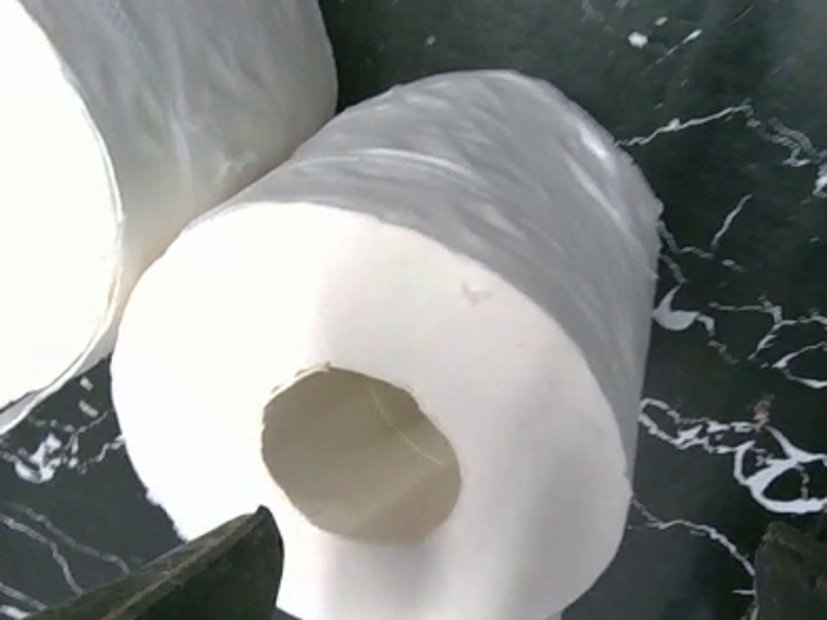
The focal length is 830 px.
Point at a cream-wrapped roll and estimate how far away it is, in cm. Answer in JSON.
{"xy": [385, 351], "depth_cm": 14.5}
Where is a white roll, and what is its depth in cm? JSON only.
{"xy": [81, 76], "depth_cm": 13.0}
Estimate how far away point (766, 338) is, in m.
0.239
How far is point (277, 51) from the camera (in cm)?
18.3
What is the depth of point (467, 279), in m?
0.134
